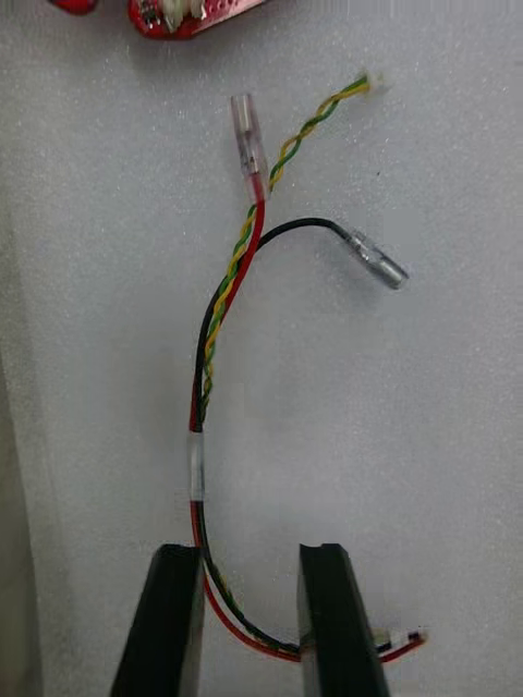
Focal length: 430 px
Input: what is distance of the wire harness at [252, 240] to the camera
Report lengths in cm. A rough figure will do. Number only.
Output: 11
